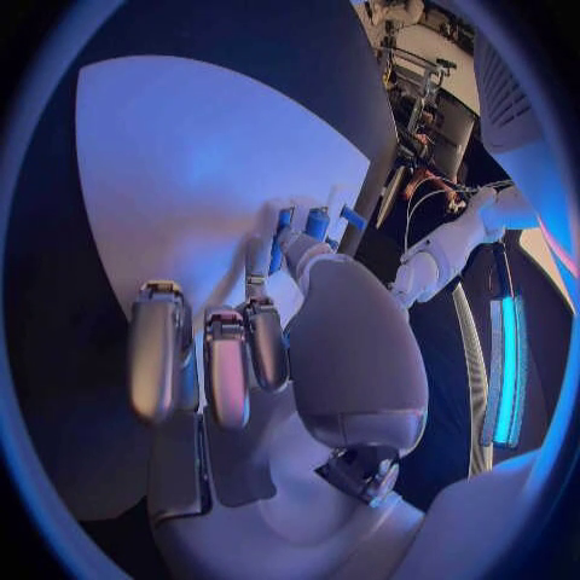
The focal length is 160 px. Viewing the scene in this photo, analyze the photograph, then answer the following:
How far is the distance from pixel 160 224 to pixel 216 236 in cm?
3.9

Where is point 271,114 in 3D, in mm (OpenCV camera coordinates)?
(-9, -89, 80)

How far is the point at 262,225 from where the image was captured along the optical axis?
130mm

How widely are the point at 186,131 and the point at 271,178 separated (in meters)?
0.067

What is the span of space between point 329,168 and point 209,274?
0.155 meters

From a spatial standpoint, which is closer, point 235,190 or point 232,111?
point 232,111

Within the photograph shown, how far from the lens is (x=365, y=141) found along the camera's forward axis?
20.8cm

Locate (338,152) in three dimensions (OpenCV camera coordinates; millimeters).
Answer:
(62, -129, 162)

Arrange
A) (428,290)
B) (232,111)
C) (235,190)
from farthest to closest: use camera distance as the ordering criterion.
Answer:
1. (428,290)
2. (235,190)
3. (232,111)

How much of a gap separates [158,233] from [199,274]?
4.0 centimetres

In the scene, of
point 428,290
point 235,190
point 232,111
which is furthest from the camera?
point 428,290

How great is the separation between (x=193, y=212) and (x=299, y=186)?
9.8 cm

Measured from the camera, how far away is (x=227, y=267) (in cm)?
12.2

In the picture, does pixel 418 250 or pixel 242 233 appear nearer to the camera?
pixel 242 233

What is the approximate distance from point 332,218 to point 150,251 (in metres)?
0.227

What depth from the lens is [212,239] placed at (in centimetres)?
9.8

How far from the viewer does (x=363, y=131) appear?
18.3 cm

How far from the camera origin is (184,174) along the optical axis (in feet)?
0.208

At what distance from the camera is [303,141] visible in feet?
0.374

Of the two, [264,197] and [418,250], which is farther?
[418,250]

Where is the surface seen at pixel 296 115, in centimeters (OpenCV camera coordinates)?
(0.8, -10.2, 9.4)

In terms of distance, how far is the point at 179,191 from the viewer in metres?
0.066

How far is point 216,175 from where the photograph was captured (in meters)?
0.078
